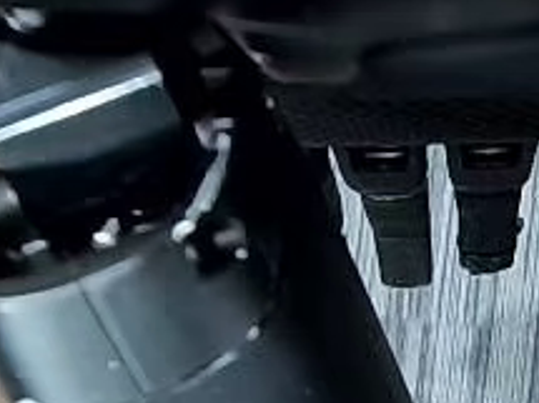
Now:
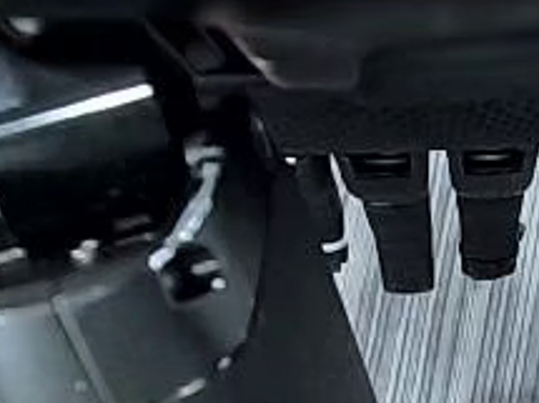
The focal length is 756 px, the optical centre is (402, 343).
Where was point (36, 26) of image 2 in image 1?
on the gripper
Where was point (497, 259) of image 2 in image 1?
on the gripper
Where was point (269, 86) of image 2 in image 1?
on the gripper
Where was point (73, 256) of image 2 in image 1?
on the gripper
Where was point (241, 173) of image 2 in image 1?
on the gripper
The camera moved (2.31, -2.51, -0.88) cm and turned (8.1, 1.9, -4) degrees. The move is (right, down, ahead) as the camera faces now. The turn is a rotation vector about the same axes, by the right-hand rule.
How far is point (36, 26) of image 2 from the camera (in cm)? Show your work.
In image 1: it moves with the camera, so can't triangulate
Depth by eye: about 5.4 cm
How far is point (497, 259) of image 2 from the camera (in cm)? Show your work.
In image 1: it moves with the camera, so can't triangulate
Depth by eye: about 15.7 cm
